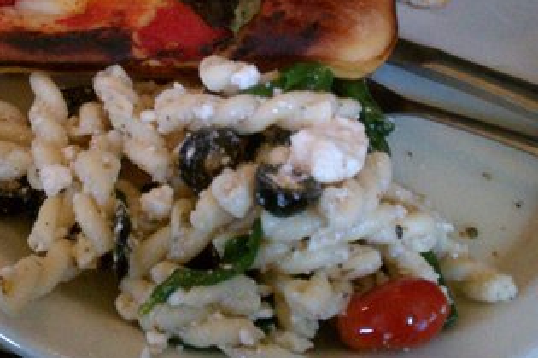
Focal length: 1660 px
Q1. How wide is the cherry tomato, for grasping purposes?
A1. 0.8 in.

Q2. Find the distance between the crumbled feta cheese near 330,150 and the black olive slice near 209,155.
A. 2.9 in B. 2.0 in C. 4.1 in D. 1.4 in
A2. D.

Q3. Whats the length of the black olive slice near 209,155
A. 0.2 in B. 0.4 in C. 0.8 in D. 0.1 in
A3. C.

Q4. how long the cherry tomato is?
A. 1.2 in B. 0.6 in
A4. A.

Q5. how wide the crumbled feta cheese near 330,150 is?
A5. 0.8 in.

